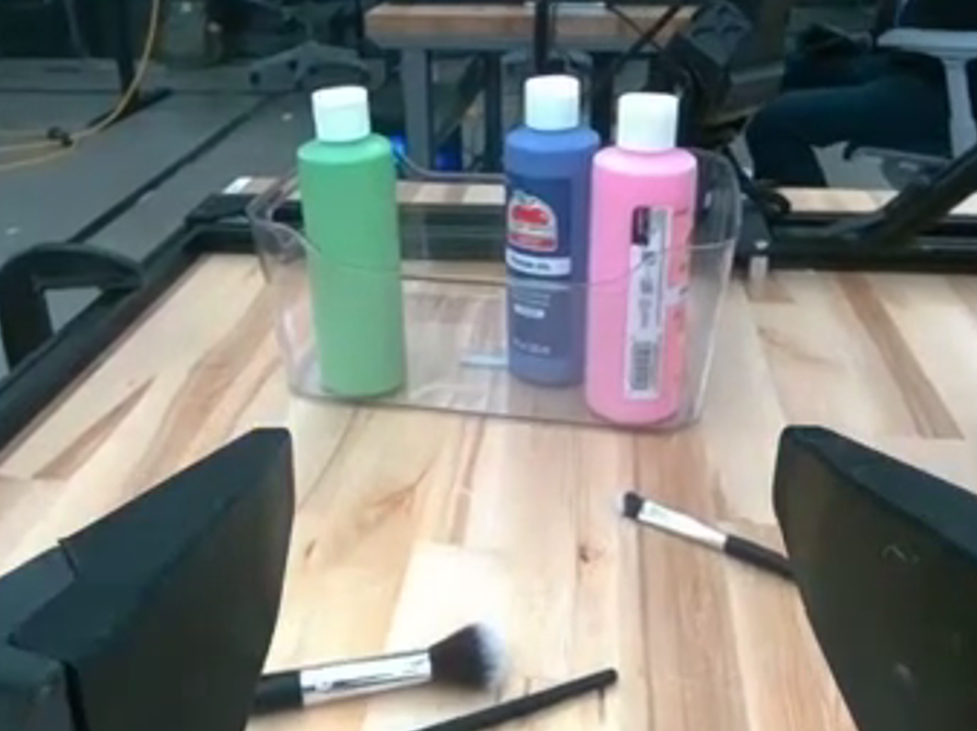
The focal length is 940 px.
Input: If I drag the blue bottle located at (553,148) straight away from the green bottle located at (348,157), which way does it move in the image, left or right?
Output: right
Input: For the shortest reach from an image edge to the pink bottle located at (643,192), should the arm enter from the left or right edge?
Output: right
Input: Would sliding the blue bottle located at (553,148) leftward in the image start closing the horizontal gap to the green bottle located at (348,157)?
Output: yes
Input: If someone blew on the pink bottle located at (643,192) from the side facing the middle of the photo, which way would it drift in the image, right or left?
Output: right
